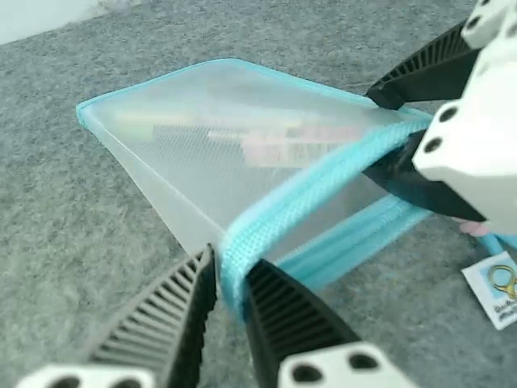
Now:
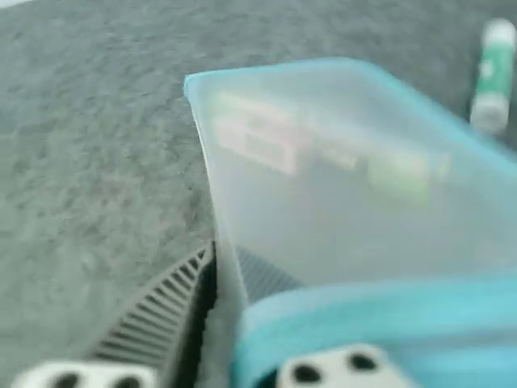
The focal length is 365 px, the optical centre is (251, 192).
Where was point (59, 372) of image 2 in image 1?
on the gripper
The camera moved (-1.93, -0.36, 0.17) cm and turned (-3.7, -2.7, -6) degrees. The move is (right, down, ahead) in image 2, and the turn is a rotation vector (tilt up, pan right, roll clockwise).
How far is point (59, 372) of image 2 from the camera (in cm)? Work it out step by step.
Match in image 1: it moves with the camera, so can't triangulate
Depth ≈ 7.1 cm
